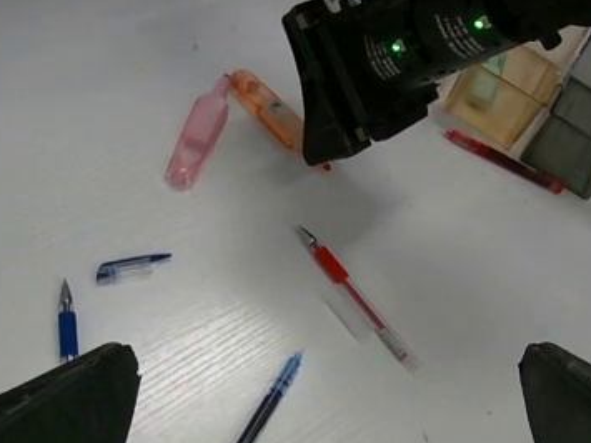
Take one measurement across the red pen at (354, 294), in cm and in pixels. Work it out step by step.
Physical size ~ 13.2 cm
Edge pixels: (298, 226), (413, 366)
Size in pixels = sqrt((413 - 298)**2 + (366 - 226)**2) = 181 px
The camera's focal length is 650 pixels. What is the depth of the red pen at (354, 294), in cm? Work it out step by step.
Distance = focal length * physical size / size in pixels = 650 * 13.2 / 181 = 47.4 cm
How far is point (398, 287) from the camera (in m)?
0.49
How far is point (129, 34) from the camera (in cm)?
52.9
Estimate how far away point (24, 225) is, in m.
0.43
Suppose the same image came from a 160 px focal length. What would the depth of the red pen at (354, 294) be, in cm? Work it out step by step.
Distance = focal length * physical size / size in pixels = 160 * 13.2 / 181 = 11.7 cm
